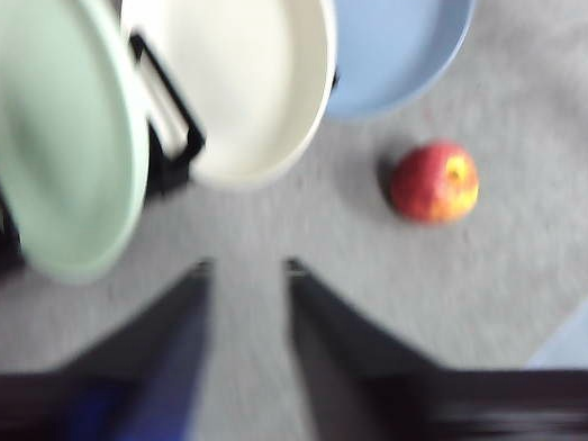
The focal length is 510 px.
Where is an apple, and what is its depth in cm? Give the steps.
Location: (434, 181)
Edge pixels: (434, 142), (434, 222)
Size in the image = 222 - 142 = 80 px
Actual size ≈ 7.4 cm
Distance from the camera = focal length * actual size / size in the image = 510 * 7.4 / 80 = 47.2 cm
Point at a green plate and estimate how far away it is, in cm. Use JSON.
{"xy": [44, 87], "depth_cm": 33.7}
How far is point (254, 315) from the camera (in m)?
0.41
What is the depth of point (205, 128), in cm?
41.3
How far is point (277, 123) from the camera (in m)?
0.36
